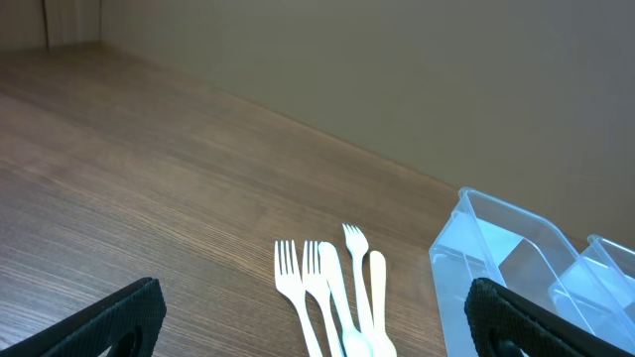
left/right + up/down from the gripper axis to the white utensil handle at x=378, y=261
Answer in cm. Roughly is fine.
right by 7 cm; down by 17 cm
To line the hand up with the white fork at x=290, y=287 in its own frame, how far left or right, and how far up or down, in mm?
left by 26 mm; down by 153 mm
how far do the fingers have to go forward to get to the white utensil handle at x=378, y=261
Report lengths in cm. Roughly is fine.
22 cm
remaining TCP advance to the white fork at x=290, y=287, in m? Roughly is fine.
0.16 m
